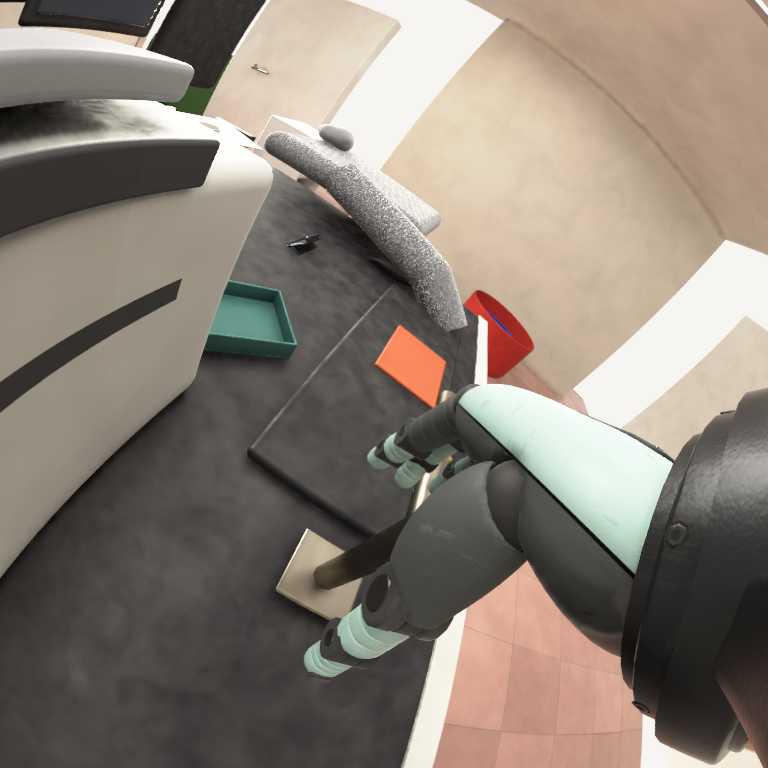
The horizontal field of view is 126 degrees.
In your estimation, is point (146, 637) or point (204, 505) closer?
point (146, 637)

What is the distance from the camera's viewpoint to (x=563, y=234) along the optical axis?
308.8 centimetres

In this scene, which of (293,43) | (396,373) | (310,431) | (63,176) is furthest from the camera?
(293,43)

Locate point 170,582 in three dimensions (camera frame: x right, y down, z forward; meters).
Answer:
(-0.191, 0.177, 0.236)

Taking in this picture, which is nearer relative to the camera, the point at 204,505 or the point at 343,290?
the point at 204,505

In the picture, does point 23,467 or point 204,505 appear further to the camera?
point 204,505

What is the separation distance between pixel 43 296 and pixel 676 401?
579.2 cm

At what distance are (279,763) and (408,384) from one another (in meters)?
0.58

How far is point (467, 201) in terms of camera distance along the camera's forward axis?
3208 millimetres

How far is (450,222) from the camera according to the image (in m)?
3.38

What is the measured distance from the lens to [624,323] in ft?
10.94

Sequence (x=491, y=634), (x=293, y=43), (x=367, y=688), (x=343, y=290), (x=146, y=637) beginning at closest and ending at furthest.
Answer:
(x=146, y=637)
(x=367, y=688)
(x=343, y=290)
(x=491, y=634)
(x=293, y=43)

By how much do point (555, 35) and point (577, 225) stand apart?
2.04 metres

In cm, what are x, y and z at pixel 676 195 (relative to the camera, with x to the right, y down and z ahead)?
(312.8, -201.6, 240.6)

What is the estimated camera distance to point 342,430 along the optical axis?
18.26 inches

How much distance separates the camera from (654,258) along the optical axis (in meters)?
2.85

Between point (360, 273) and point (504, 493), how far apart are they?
0.87m

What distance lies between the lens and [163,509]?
275 mm

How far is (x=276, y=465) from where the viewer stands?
0.37m

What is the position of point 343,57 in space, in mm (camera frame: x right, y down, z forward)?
(-404, -3257, 2385)

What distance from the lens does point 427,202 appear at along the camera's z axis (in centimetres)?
332.3

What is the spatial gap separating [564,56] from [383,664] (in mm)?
4373

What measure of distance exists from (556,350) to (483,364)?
131.42 inches
